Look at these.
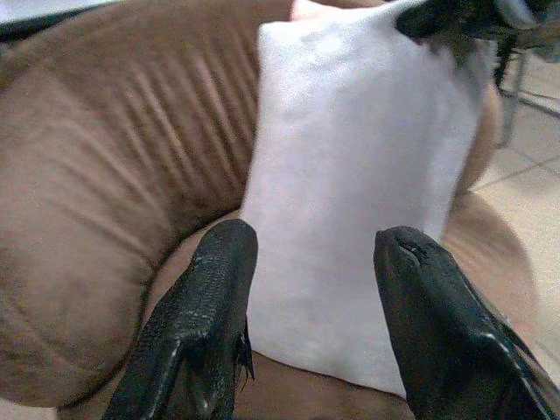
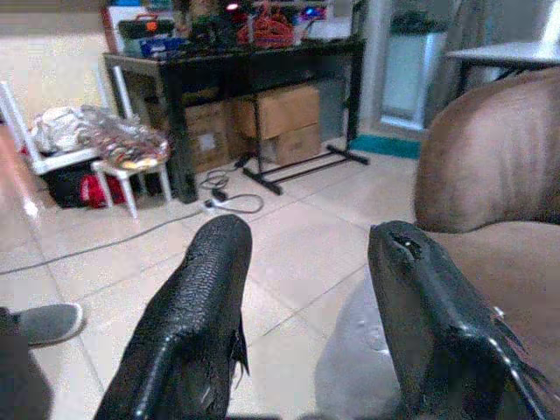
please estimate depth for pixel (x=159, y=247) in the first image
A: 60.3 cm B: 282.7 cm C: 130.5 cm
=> A
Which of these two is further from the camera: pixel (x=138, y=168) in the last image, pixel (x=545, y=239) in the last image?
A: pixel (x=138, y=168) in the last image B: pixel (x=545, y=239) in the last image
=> A
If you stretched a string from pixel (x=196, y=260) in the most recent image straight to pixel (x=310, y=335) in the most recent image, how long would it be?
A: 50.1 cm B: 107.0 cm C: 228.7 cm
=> B
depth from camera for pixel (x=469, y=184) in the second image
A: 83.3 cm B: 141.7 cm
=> A
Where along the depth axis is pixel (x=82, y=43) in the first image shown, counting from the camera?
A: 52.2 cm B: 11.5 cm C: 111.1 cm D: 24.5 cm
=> A
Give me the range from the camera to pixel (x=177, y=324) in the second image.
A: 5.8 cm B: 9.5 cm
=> A
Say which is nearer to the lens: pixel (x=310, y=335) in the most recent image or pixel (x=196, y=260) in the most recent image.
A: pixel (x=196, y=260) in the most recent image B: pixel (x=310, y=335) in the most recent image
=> A
